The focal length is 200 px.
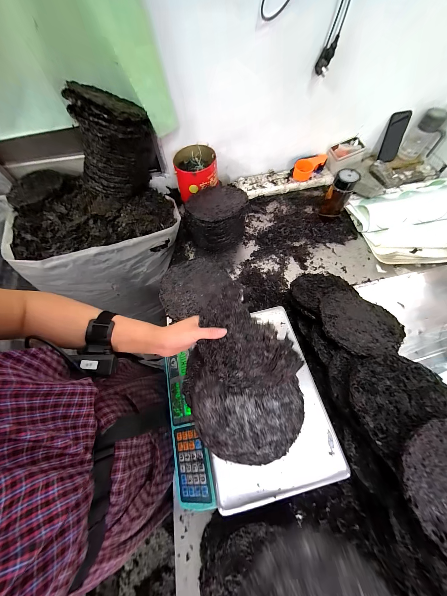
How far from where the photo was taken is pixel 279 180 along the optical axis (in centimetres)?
88.8

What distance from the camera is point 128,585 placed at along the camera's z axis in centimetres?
90.8

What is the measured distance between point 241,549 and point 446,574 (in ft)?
0.966

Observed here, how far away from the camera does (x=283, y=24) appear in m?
0.568

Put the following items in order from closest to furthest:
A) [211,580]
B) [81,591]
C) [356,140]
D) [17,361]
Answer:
[17,361] → [81,591] → [211,580] → [356,140]

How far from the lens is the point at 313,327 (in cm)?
56.1

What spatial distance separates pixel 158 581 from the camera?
0.914 metres

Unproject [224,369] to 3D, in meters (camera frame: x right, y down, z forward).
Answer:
(0.002, 0.128, 0.360)

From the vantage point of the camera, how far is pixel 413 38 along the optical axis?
625 mm

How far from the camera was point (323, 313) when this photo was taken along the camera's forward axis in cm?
54.0

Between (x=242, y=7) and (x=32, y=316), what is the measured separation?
77.7cm

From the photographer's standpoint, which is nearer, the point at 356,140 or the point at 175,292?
the point at 175,292

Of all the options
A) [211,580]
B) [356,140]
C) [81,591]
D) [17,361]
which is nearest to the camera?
[17,361]

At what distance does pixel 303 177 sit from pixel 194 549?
123.5 centimetres

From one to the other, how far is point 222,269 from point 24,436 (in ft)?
1.632

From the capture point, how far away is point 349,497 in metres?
0.433

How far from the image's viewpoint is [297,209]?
86.4cm

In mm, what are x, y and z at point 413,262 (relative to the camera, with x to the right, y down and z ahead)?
(658, -122, 696)

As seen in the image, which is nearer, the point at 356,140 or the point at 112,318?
the point at 112,318

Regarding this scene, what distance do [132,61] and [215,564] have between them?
1.150 metres

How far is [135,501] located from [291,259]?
0.740 meters

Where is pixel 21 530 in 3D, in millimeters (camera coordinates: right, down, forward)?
(-153, 177, 153)

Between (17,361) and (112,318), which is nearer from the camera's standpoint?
(17,361)
